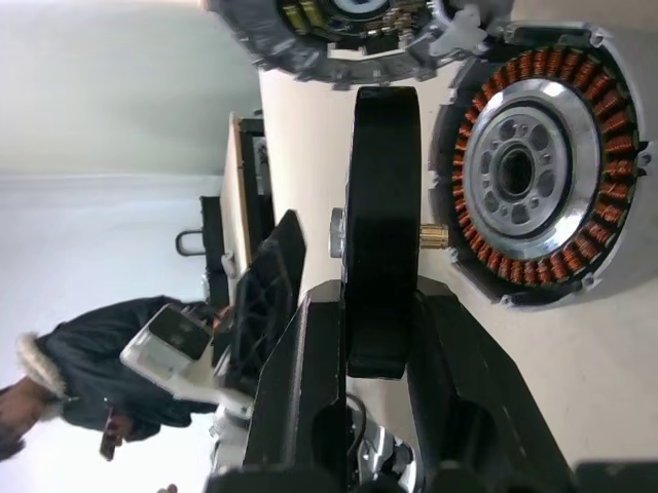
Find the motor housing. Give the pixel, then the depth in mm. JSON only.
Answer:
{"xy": [529, 169], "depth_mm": 142}

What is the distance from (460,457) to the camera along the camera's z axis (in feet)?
0.212

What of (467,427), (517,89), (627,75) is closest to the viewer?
(467,427)

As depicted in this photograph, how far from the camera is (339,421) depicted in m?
0.061

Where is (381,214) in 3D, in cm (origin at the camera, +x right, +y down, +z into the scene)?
(1.2, -0.7, 8.2)

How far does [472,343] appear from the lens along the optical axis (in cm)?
6.9

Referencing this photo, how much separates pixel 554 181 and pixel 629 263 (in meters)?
0.033

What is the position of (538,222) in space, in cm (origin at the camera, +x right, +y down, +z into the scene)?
(7.4, -0.9, 13.9)

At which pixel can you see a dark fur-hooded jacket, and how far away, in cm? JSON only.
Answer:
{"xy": [62, 381], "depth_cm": 100.9}

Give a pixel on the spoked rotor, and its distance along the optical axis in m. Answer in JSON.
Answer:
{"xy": [382, 231], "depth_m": 0.082}

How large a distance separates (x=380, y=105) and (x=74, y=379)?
117.4 centimetres

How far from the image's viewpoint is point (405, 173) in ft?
0.271

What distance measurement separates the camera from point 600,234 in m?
0.121

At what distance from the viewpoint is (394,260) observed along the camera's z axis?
82 millimetres

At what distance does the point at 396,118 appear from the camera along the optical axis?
0.285 feet

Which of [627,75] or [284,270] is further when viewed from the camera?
[284,270]

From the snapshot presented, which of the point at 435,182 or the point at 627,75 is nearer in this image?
the point at 627,75

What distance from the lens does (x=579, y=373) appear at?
15.5cm

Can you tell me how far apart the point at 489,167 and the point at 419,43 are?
0.058 m
